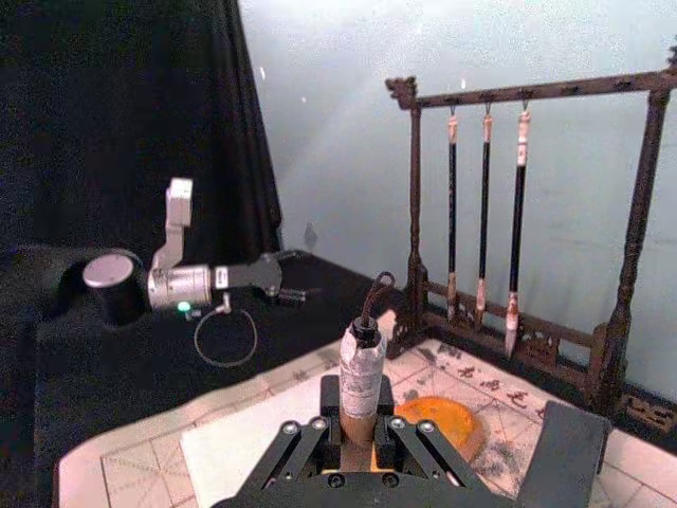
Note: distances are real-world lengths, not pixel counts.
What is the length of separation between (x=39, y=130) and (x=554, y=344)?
1036mm

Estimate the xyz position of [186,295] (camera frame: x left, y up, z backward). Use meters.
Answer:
(0.191, -0.053, -0.533)

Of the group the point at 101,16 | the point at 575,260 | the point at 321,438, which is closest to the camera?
the point at 321,438

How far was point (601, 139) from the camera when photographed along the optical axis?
457mm

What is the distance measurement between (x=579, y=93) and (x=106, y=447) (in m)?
0.60

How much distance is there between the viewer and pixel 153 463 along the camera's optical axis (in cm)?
44.2

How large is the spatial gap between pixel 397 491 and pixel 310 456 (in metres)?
0.03

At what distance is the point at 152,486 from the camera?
412 mm

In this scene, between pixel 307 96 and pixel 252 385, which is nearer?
pixel 252 385

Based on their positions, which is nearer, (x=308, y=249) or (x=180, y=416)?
(x=180, y=416)

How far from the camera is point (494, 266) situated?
62.1 cm

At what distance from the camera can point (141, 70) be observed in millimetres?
960

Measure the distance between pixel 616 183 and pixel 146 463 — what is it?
596 mm

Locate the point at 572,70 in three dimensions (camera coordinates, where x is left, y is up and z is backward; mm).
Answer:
(-266, 207, -464)

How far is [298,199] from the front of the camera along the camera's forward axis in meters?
1.06

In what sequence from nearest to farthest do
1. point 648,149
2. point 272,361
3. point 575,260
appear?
1. point 648,149
2. point 575,260
3. point 272,361

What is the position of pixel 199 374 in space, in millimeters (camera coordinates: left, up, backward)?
(200, -175, -608)

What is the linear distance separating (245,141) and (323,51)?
1.187ft

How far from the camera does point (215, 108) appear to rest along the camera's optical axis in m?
1.07

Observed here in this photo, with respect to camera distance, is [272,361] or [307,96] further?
[307,96]

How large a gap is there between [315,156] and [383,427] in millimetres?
852

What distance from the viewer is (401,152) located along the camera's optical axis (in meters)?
0.72

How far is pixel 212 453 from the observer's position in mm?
446
